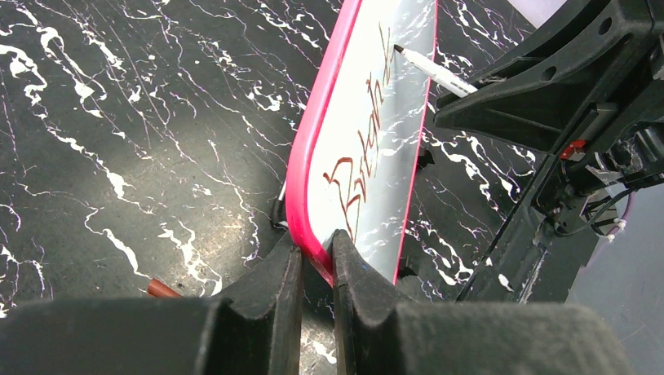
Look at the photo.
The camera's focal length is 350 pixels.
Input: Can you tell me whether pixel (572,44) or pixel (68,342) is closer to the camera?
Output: pixel (68,342)
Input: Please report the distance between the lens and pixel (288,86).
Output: Roughly 17.3 inches from the viewpoint.
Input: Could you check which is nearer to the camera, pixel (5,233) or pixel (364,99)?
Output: That's pixel (364,99).
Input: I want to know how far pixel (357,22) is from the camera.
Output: Roughly 5.2 inches.
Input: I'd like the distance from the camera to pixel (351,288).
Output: That's 3.2 inches.
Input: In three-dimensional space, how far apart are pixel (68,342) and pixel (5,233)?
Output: It comes to 14.3 inches.
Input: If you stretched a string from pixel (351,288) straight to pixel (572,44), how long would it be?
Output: Estimated: 7.4 inches.
